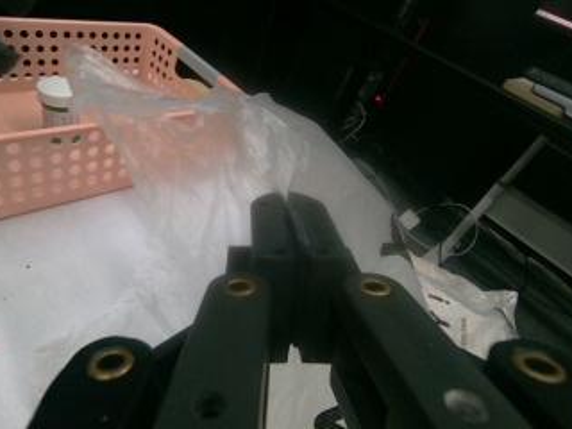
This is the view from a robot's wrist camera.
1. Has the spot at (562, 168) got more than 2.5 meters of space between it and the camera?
nope
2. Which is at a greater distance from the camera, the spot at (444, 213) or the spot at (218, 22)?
the spot at (444, 213)
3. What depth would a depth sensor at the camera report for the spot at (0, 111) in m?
0.38 meters
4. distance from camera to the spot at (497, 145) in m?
1.49 meters
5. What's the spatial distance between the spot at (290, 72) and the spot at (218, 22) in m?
0.31 meters
